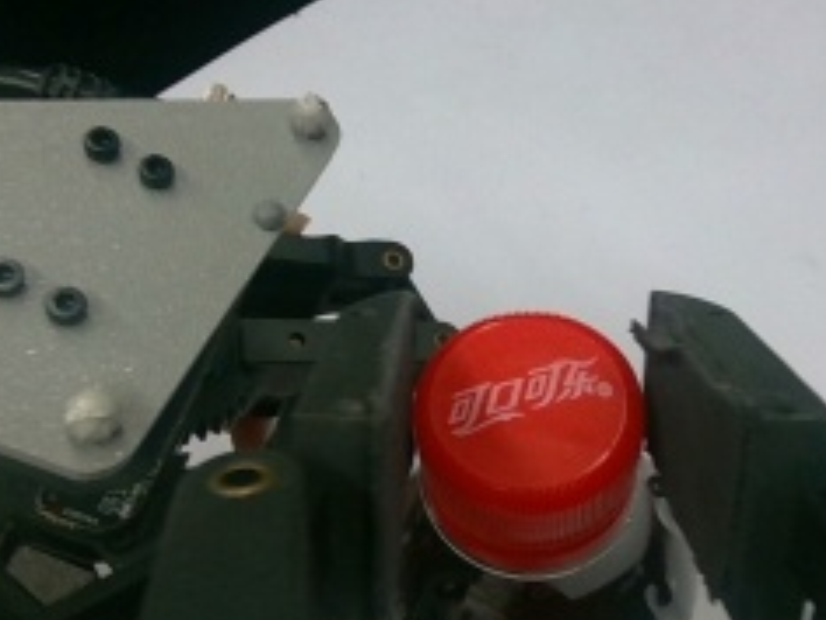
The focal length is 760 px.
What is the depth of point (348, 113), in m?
0.414
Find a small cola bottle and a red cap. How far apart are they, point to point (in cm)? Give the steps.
Small cola bottle: pixel (544, 569), depth ≈ 9.2 cm
Red cap: pixel (530, 411), depth ≈ 9.0 cm
Gap in the image plane ≈ 1.9 cm
Depth gap = 9.2 − 9.0 = 0.2 cm
Distance = √(gap in the image plane² + depth gap²) = √(1.9² + 0.2²) = 1.9 cm
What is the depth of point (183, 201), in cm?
8.8
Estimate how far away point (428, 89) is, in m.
0.416
